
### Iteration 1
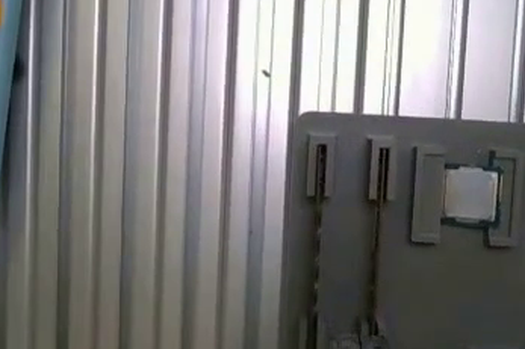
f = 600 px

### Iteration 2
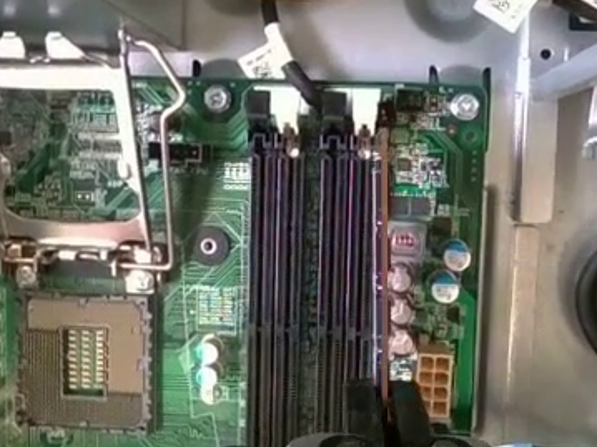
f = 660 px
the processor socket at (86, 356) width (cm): 4.0
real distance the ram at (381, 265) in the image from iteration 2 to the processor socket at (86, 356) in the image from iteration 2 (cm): 9.4
